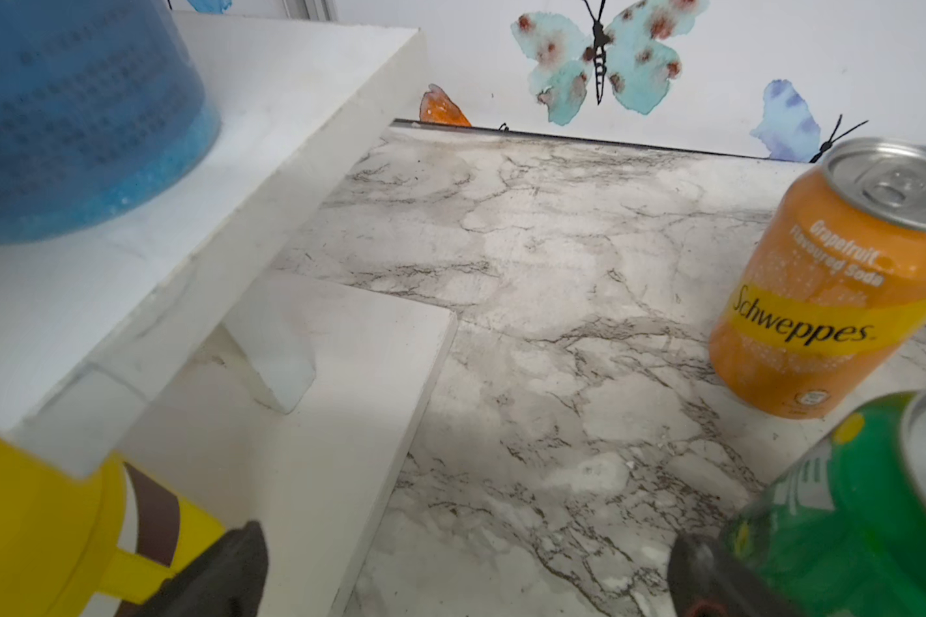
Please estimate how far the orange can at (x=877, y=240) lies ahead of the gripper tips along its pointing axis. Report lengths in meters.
0.081 meters

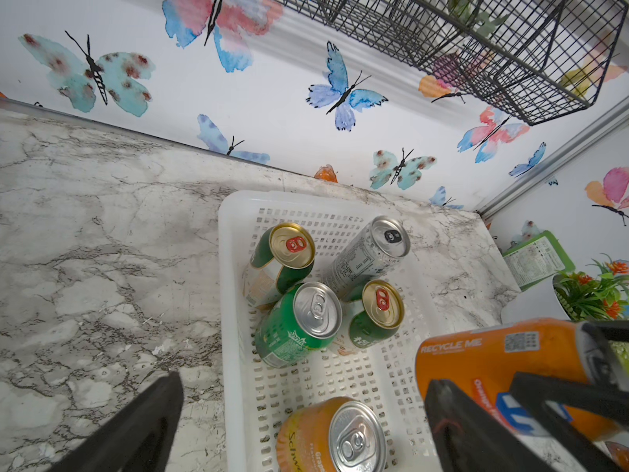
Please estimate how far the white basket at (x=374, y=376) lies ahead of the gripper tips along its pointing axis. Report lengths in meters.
0.189 meters

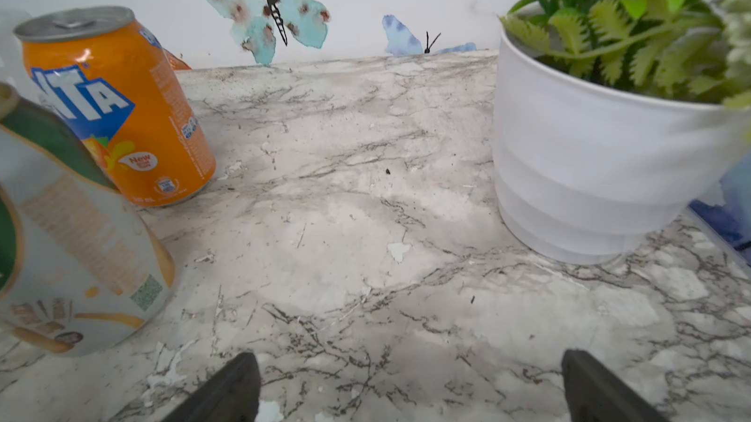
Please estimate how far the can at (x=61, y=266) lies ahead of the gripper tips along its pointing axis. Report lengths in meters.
0.040 meters

